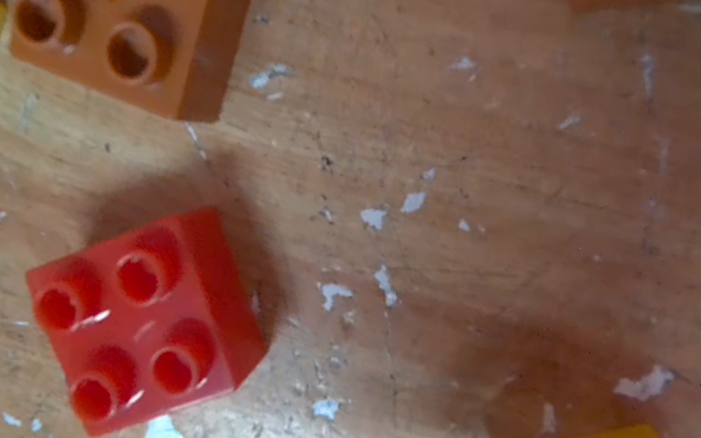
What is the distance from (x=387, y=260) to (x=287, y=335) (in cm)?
2.6

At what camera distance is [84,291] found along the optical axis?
10.8cm

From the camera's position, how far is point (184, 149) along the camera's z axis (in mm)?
127

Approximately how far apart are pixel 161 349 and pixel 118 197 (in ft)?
0.125

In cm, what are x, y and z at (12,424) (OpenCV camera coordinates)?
(-7.7, 4.4, 13.9)

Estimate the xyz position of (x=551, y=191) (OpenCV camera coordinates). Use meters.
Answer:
(0.039, -0.005, 0.116)

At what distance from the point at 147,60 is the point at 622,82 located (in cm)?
8.4

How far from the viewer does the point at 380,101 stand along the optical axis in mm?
120

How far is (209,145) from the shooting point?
12.6 centimetres

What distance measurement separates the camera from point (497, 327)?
0.394 feet

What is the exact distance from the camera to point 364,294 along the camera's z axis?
12.4cm

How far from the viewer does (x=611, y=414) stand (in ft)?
0.388

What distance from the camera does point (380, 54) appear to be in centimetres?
11.9

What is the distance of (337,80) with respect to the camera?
0.396 ft

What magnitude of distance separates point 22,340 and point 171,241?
54 millimetres

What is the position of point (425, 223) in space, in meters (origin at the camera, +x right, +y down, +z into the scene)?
(0.015, 0.001, 0.120)
